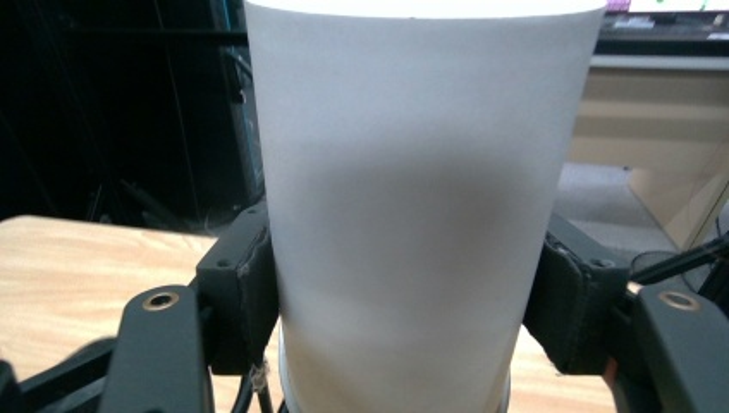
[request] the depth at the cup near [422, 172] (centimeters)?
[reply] Estimated at 4.9 centimeters.
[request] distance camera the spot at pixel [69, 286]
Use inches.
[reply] 15.6 inches, roughly.
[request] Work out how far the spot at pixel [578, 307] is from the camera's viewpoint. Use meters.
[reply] Estimated at 0.068 meters.
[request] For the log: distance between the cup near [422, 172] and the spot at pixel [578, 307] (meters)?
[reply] It's about 0.043 meters.
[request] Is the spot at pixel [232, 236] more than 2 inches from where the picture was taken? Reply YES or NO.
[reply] YES
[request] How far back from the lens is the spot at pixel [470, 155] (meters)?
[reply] Looks like 0.048 meters.
